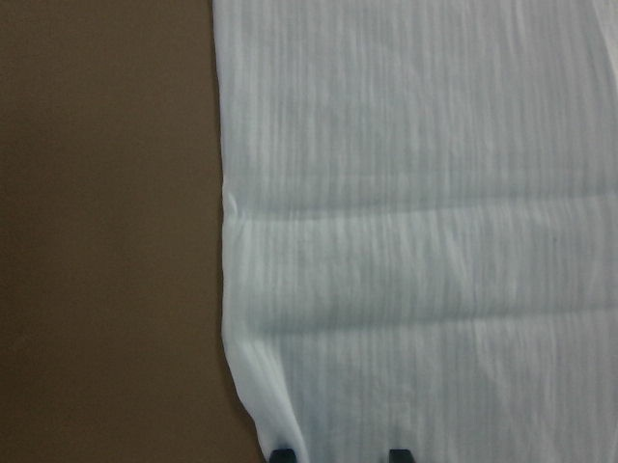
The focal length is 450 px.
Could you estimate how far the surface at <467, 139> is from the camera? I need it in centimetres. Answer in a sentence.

The depth of the surface at <467, 139> is 16.9 centimetres.

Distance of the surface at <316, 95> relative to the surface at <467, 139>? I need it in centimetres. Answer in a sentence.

Measured point to point, the surface at <467, 139> and the surface at <316, 95> are 5.9 centimetres apart.

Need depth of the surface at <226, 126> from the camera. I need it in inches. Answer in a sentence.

Along the camera's viewing axis, the surface at <226, 126> is 6.6 inches out.

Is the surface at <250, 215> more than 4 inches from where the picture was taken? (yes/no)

Yes

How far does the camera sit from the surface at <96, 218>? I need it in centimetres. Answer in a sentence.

In this image, the depth of the surface at <96, 218> is roughly 16.3 centimetres.

